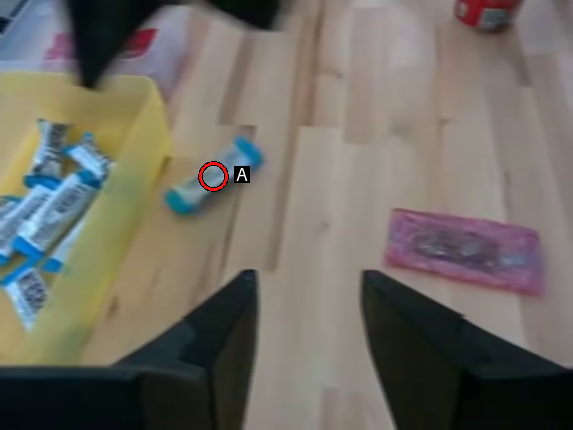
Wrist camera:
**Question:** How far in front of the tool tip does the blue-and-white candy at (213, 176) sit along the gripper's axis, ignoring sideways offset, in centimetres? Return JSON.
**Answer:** {"estimate_cm": 24.7}

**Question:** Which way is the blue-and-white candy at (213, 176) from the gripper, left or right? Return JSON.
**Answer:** {"estimate": "left"}

